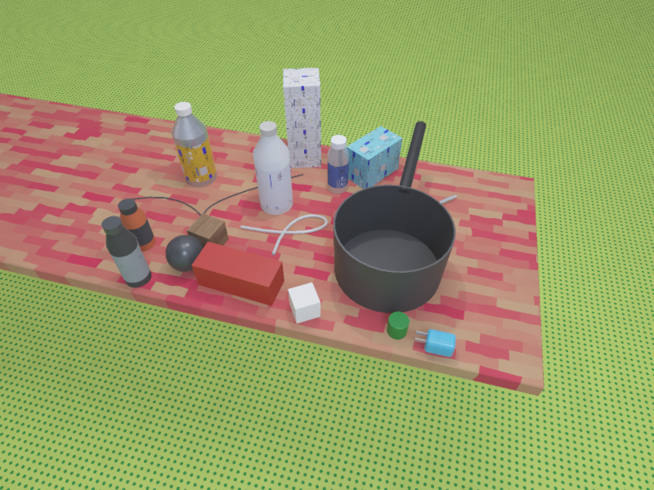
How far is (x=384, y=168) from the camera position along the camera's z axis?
993mm

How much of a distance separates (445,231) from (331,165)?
27.4 cm

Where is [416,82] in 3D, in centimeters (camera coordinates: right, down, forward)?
(48.3, -87.5, 250.0)

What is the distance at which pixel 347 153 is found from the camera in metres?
0.926

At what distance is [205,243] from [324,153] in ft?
1.240

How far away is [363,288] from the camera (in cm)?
75.4

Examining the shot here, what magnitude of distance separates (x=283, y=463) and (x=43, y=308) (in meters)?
0.959

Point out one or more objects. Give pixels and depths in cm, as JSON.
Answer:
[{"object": "plug", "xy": [438, 342], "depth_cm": 70.9}, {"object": "box", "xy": [302, 116], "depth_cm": 94.1}, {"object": "cube", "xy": [304, 302], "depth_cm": 74.8}]

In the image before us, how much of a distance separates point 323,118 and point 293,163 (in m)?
1.321

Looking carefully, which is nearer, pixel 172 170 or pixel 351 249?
pixel 351 249

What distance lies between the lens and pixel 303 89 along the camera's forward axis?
2.941ft

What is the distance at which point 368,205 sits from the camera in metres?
0.852

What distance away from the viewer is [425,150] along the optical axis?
6.905 feet

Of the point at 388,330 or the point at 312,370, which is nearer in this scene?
the point at 388,330

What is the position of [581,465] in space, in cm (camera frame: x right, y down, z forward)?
(66.7, 57.7, 121.4)

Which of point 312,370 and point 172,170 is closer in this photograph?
point 172,170

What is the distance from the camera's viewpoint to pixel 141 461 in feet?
4.008

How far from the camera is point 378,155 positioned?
945mm
